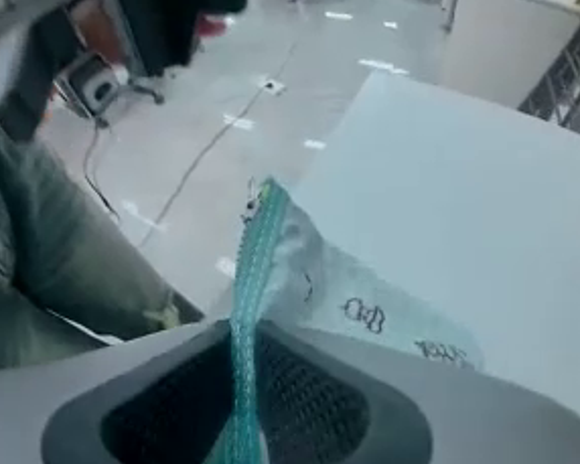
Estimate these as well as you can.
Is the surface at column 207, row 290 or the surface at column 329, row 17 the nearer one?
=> the surface at column 207, row 290
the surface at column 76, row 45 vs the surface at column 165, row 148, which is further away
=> the surface at column 165, row 148
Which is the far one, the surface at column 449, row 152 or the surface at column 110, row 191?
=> the surface at column 110, row 191
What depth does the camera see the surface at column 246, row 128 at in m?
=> about 1.55 m
